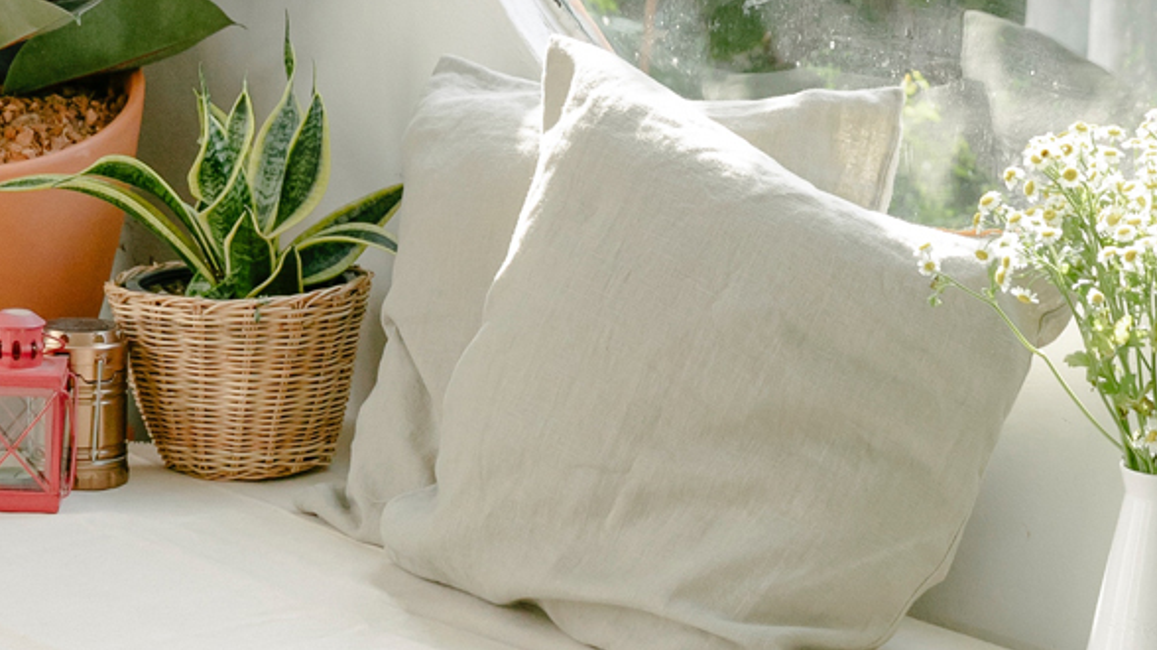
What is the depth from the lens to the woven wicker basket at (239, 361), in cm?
339.1
